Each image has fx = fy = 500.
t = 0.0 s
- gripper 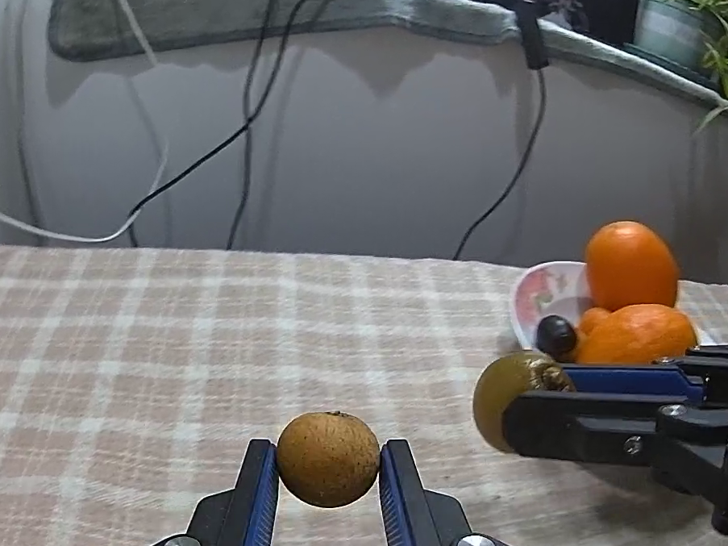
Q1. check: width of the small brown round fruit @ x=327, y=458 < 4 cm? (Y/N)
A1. Y

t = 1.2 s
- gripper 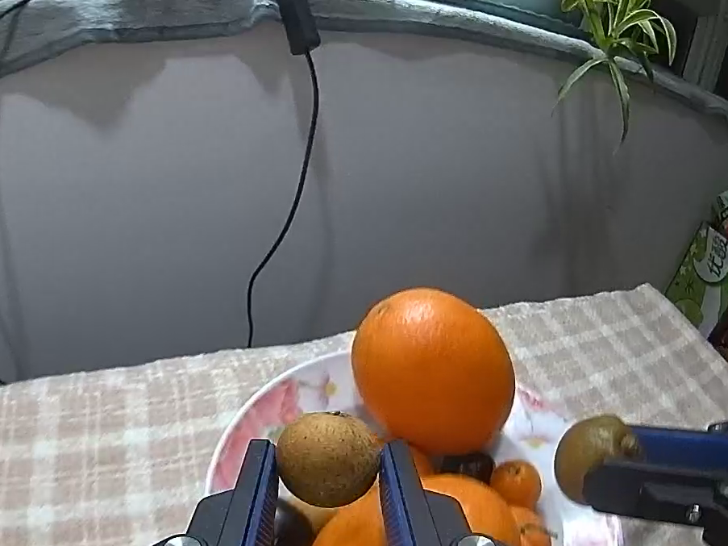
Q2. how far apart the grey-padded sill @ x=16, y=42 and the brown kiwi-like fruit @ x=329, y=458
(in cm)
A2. approximately 32.9 cm

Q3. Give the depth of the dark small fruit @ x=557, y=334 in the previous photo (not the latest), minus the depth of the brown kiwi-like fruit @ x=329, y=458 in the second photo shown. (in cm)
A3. 14.9 cm

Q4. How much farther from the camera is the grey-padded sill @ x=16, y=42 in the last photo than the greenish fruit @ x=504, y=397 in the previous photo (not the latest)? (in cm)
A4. 10.2 cm

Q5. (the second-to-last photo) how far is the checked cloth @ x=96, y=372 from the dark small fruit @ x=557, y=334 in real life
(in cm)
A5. approximately 25.3 cm

